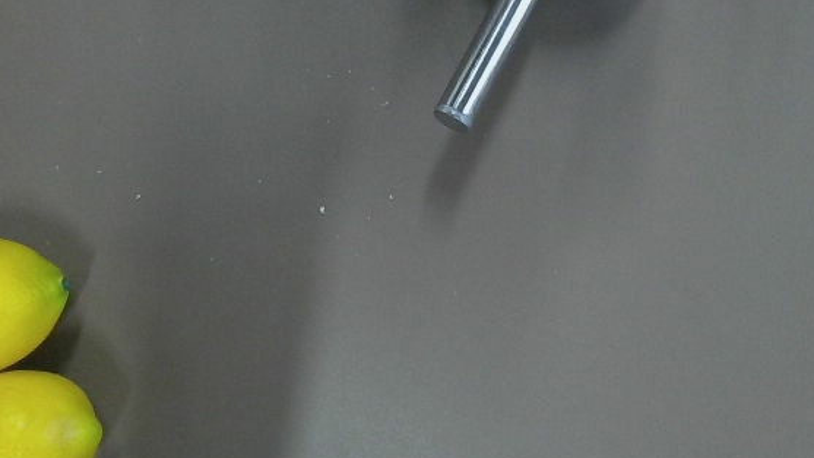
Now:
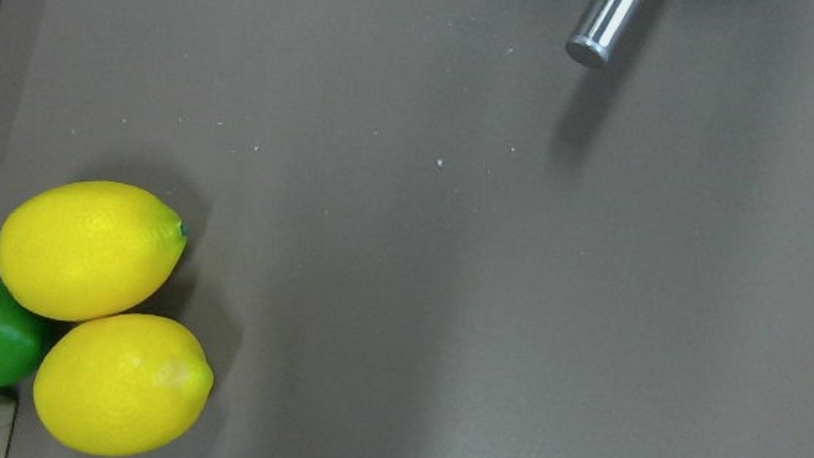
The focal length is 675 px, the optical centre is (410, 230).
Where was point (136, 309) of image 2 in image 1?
[19, 365]
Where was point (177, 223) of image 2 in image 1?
[58, 278]
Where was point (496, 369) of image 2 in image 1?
[380, 402]
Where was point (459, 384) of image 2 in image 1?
[346, 418]
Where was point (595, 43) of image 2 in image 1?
[459, 112]
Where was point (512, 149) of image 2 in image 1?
[390, 197]
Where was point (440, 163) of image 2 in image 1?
[323, 209]
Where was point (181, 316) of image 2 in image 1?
[66, 368]
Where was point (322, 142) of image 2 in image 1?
[206, 190]
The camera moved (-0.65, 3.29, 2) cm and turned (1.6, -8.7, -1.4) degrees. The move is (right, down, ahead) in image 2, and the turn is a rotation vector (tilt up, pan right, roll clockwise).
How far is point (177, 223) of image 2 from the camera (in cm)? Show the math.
Match in image 1: (58, 278)
Lens distortion: small
Without the rotation = (58, 278) rotated by (-1.6, 8.7, 1.4) degrees = (178, 286)
Parallax in y = 286 - 223 = 63 px
Pixels from centre = 286 - 230 = 56 px
Depth = (focal length · move down - pixels from centre · move ahead) / parallax = (675 · 3.29 - 56 · 2) / 63 = (2220.75 - 112) / 63 = 2108.75 / 63 = 33.5 cm
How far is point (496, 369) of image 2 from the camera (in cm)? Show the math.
Match in image 1: (380, 402)
Lens distortion: small
Without the rotation = (380, 402) rotated by (-1.6, 8.7, 1.4) degrees = (478, 424)
Parallax in y = 424 - 369 = 55 px
Pixels from centre = 424 - 230 = 194 px
Depth = (focal length · move down - pixels from centre · move ahead) / parallax = (675 · 3.29 - 194 · 2) / 55 = (2220.75 - 388) / 55 = 1832.75 / 55 = 33.3 cm
